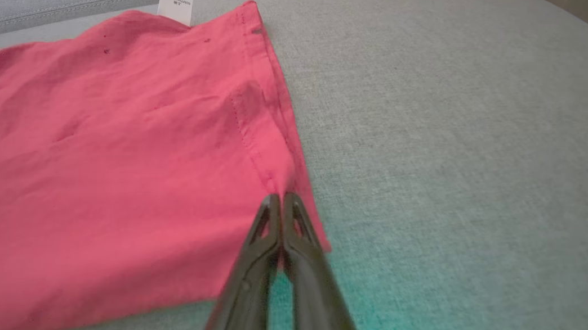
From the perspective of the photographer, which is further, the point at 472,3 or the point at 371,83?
the point at 472,3

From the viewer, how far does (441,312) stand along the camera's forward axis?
110 millimetres

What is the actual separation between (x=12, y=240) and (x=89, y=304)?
0.050 meters

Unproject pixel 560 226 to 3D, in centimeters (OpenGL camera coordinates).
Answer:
(12.4, -2.9, -13.2)

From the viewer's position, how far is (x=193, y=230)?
11.0 centimetres

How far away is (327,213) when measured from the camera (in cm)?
13.1

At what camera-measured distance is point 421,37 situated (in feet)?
0.734

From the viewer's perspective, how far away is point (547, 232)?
13.0cm

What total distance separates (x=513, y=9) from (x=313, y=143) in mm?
264

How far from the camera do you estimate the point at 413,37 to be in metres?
0.223

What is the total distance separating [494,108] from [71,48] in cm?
27.3

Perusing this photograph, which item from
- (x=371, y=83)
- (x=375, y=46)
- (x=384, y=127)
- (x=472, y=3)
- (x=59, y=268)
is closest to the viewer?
(x=59, y=268)

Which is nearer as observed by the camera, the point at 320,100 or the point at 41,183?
the point at 41,183

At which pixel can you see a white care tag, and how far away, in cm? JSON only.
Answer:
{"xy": [175, 4], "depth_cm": 21.8}

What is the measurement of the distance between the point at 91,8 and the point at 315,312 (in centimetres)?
53.6

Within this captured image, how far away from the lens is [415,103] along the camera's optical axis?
0.576ft

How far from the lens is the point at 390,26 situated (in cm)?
23.5

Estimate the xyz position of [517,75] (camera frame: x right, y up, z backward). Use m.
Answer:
(0.153, 0.062, -0.198)
